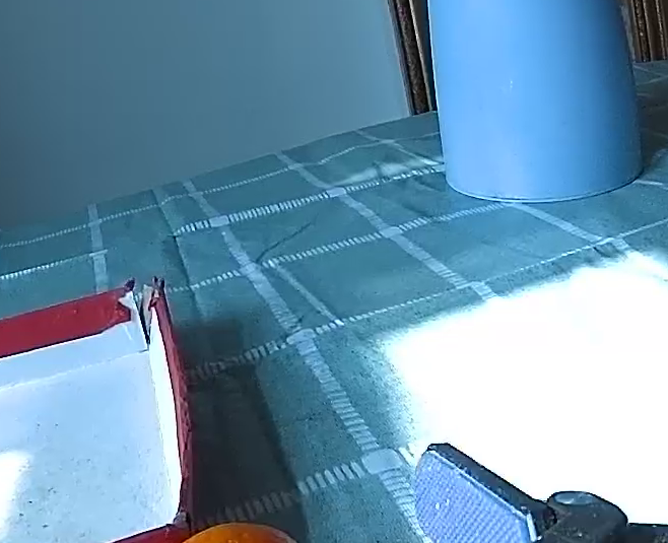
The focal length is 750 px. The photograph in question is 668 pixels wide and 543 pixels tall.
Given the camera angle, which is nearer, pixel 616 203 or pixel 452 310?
pixel 452 310

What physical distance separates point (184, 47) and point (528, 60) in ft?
2.424

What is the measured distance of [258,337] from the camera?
36.5 centimetres

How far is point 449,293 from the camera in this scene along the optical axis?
1.216 feet

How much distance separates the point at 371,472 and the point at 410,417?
0.115 ft

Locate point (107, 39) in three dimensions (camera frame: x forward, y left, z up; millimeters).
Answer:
(1066, 330, 351)

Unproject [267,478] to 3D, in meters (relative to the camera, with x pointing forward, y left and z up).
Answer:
(0.262, 0.022, -0.073)

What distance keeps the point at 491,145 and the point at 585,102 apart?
6.9cm

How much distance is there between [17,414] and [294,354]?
13.1 centimetres

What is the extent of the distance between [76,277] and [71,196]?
28.42 inches

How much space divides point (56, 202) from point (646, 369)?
1048 millimetres

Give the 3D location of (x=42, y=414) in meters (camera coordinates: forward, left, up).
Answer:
(0.321, 0.130, -0.065)

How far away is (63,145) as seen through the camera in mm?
1119

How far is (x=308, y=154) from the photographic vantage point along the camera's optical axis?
694mm

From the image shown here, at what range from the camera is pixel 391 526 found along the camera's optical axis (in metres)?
0.229

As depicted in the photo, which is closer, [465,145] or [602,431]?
[602,431]

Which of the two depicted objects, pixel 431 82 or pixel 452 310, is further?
pixel 431 82

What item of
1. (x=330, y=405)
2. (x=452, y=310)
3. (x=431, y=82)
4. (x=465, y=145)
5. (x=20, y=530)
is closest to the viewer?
(x=20, y=530)

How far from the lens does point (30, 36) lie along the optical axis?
3.452 ft

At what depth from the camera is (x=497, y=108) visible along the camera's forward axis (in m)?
0.477

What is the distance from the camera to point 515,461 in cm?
24.9

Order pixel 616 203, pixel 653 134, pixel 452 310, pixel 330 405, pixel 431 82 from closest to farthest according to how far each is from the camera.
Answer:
pixel 330 405 < pixel 452 310 < pixel 616 203 < pixel 653 134 < pixel 431 82

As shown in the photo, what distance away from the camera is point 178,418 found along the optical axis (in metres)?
0.253
